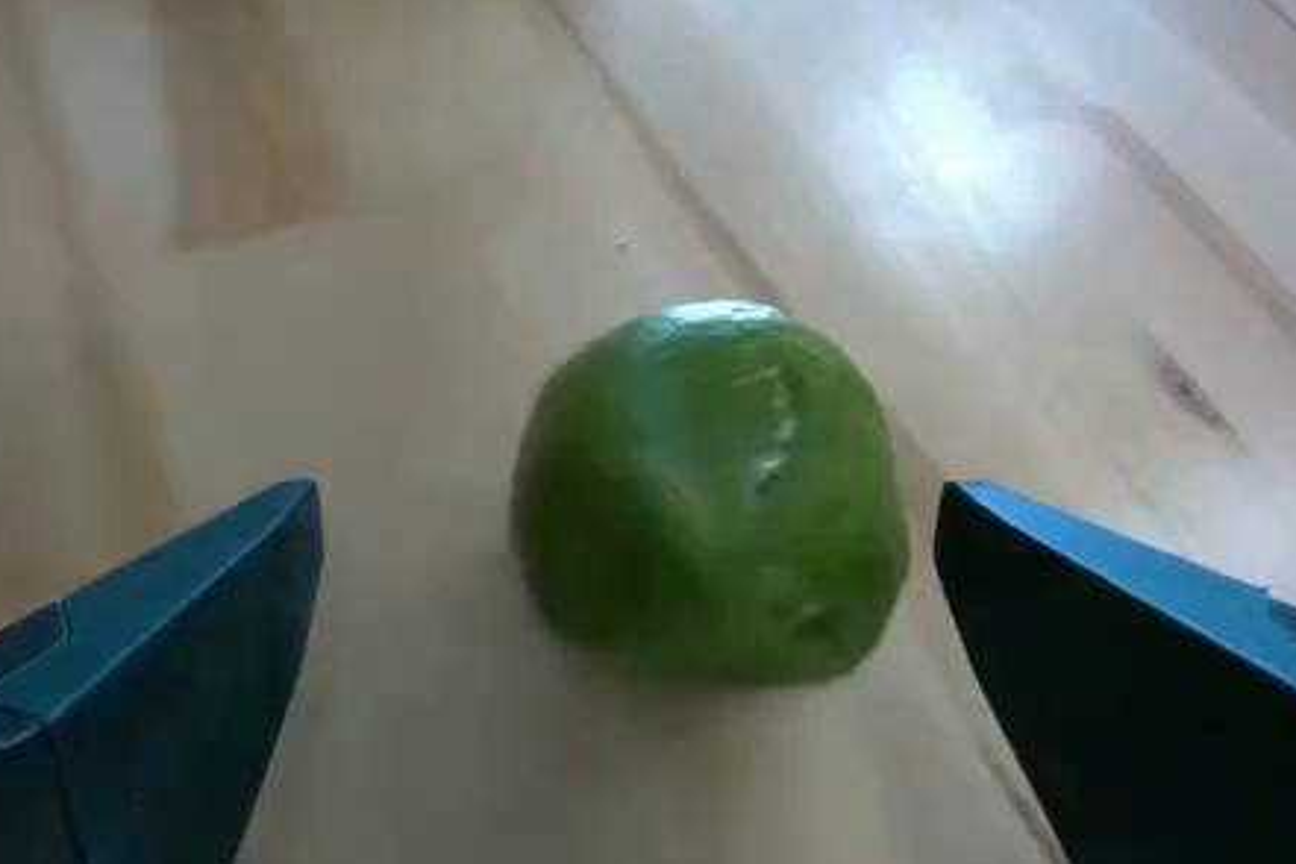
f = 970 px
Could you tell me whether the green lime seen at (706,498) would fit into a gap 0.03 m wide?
no

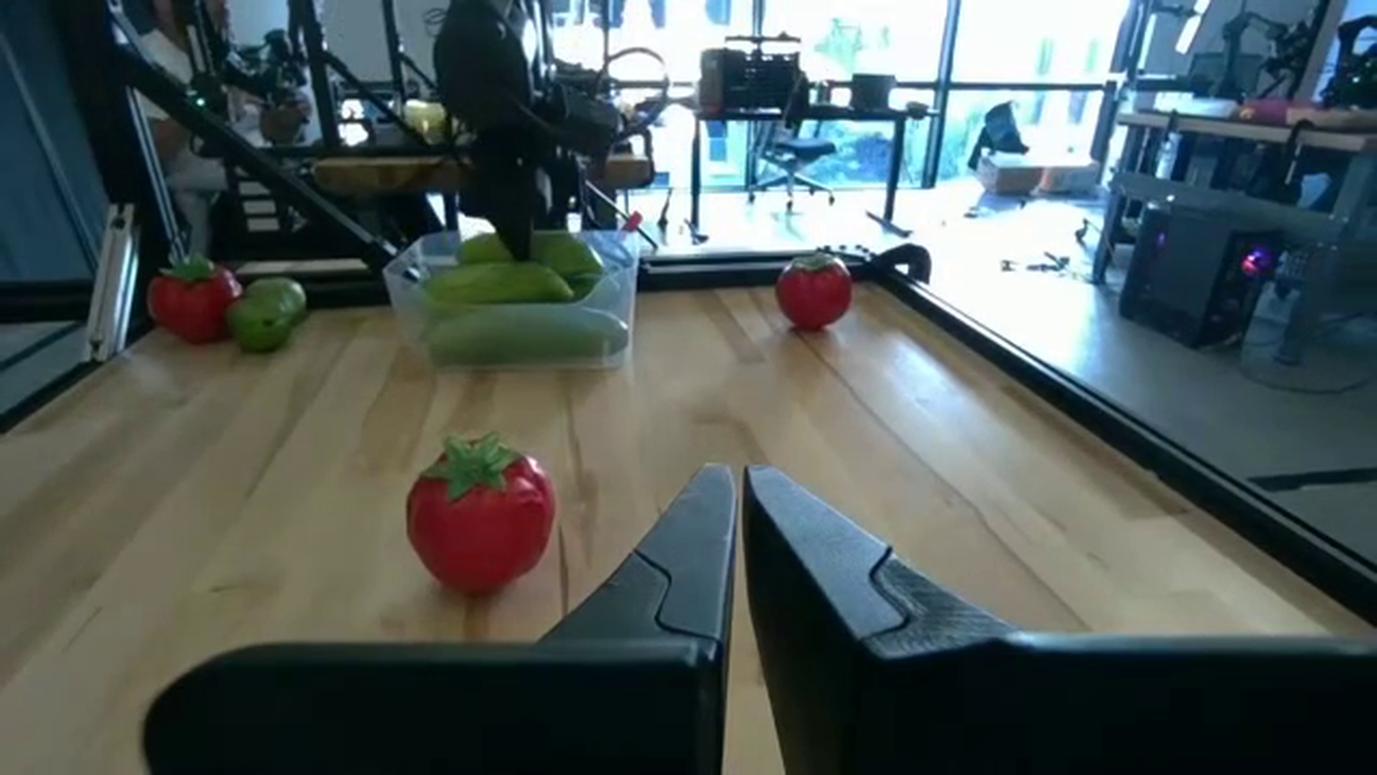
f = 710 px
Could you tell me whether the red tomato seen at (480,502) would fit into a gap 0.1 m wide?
yes

